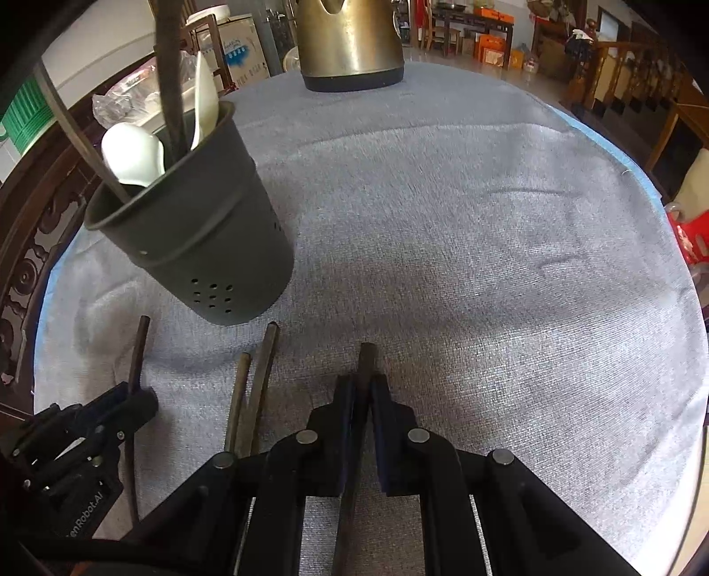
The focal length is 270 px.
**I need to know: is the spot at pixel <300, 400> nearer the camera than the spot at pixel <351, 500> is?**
no

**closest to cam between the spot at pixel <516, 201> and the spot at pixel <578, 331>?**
the spot at pixel <578, 331>

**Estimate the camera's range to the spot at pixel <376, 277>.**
15.4 centimetres

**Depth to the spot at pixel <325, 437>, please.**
8.1 centimetres

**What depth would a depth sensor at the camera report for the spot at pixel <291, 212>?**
18.2 centimetres

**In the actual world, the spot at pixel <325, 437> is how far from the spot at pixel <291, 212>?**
15.5 centimetres

